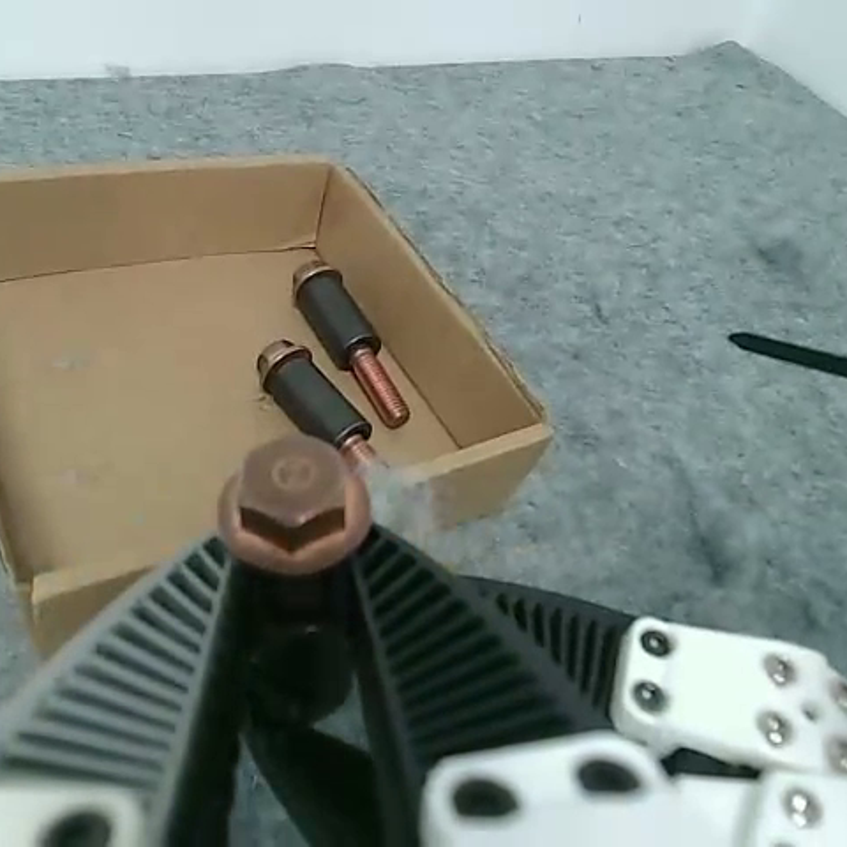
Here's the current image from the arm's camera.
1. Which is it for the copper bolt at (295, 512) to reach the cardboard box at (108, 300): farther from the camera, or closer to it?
farther
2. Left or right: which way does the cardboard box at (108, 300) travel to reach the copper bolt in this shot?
right
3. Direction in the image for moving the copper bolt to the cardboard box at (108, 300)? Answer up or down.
up
